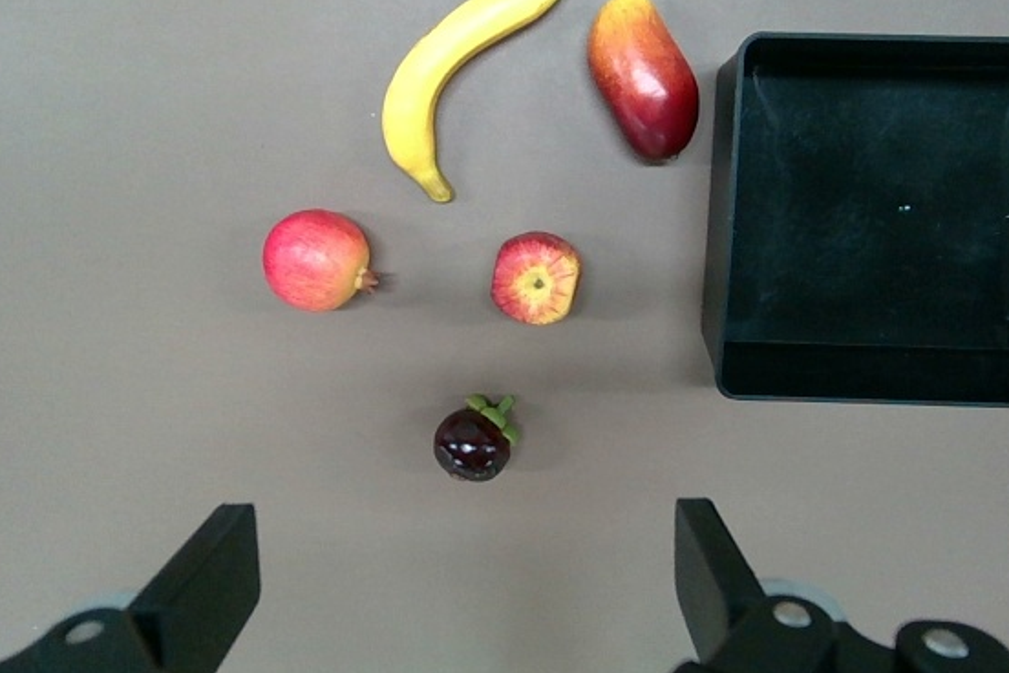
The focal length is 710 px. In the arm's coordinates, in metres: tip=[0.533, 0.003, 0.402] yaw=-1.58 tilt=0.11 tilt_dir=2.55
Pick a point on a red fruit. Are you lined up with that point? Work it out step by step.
Red fruit: pixel (317, 251)
Spot straight below the gripper: (532, 246)
Gap right in the image: about -0.153 m
Gap up in the image: about 0.000 m
Image right, in the arm's axes = (cos(yaw), sin(yaw)) = (cos(-1.58), sin(-1.58)) = (-0.009, -1.000)
Image up, in the arm's axes = (-sin(yaw), cos(yaw)) = (1.000, -0.009)
Move = gap right * image right + gap up * image up = -0.153 * (-0.009, -1.000) + 0.000 * (1.000, -0.009) = (0.001, 0.153) m
New position = tip + move = (0.533, 0.003) + (0.001, 0.153) = (0.534, 0.156) m
Distance to move = sqrt(0.001^2 + 0.153^2) = 0.153 m
Lined up (within 0.02 m)? 0.153 >= 0.02, so no
